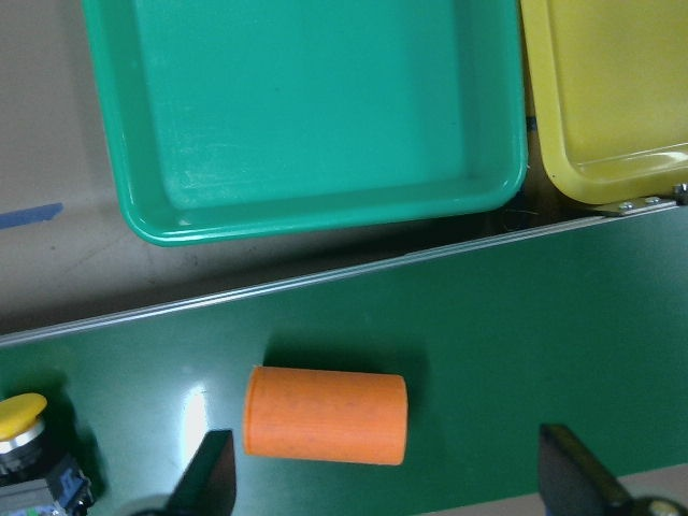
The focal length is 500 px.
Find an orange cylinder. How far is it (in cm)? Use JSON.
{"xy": [312, 414], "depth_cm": 25.1}
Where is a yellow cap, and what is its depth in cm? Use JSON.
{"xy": [19, 411], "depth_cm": 25.7}
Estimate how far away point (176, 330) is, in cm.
27.7
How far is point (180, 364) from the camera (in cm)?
28.0
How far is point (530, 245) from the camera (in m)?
0.27
